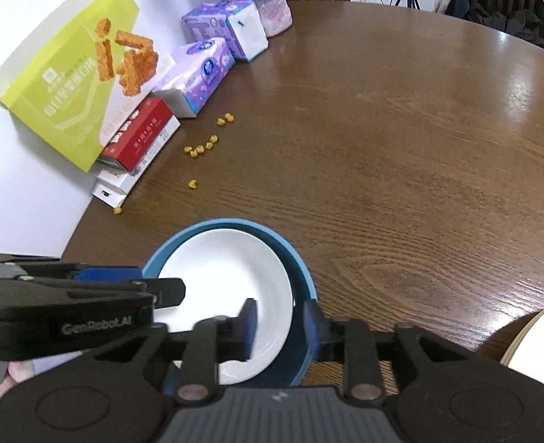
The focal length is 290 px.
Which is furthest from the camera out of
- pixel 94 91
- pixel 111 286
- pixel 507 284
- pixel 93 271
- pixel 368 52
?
pixel 368 52

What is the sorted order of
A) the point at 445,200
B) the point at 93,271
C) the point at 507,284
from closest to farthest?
the point at 93,271 → the point at 507,284 → the point at 445,200

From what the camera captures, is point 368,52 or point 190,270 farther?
point 368,52

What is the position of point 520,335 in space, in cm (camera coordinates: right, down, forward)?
(19.6, 8.7, 15.7)

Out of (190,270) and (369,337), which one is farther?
(190,270)

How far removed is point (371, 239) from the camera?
27.0cm

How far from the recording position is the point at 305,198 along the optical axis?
1.016ft

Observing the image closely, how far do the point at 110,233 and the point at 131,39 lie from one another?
0.275 meters

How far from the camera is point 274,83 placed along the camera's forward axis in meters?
0.419

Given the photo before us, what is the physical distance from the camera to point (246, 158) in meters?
0.358

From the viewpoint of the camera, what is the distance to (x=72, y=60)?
262mm

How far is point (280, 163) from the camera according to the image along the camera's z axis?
341 millimetres

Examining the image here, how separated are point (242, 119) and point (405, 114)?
21.9cm

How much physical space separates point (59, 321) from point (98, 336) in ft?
0.081

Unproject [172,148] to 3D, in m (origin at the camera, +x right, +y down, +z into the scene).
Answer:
(-0.146, -0.108, 0.409)

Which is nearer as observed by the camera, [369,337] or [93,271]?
[369,337]

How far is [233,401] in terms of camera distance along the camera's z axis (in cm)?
5.1

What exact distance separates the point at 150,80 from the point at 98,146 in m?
0.124

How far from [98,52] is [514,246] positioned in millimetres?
532

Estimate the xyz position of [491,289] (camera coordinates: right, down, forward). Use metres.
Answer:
(0.204, 0.061, 0.213)

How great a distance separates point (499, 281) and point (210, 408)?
0.922 ft

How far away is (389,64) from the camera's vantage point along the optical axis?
0.381m

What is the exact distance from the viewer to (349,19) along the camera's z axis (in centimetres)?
47.7
